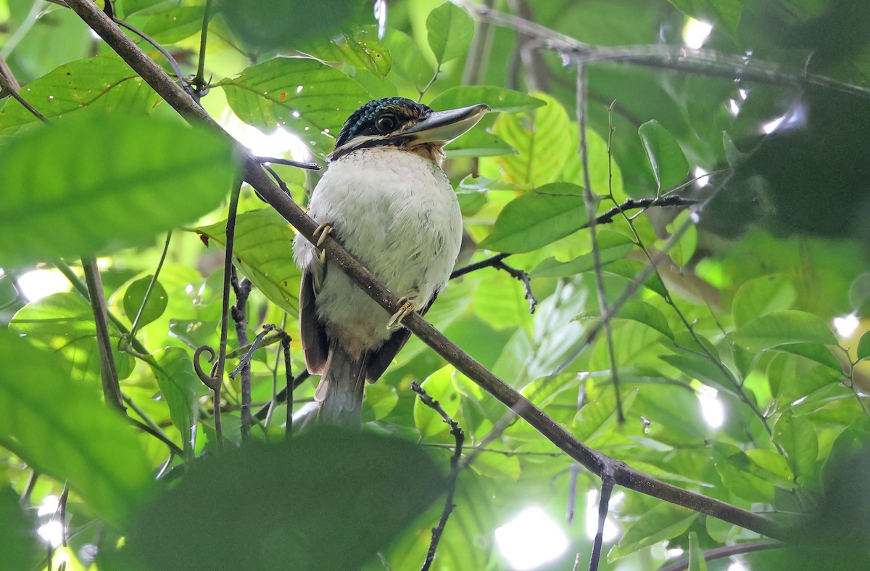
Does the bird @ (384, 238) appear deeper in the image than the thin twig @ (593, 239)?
Yes.
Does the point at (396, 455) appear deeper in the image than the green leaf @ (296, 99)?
No.
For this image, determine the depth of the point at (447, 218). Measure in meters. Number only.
0.72
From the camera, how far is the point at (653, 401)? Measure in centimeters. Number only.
68
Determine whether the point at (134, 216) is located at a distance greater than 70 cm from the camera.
No.
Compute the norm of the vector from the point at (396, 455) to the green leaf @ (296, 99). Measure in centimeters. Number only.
29
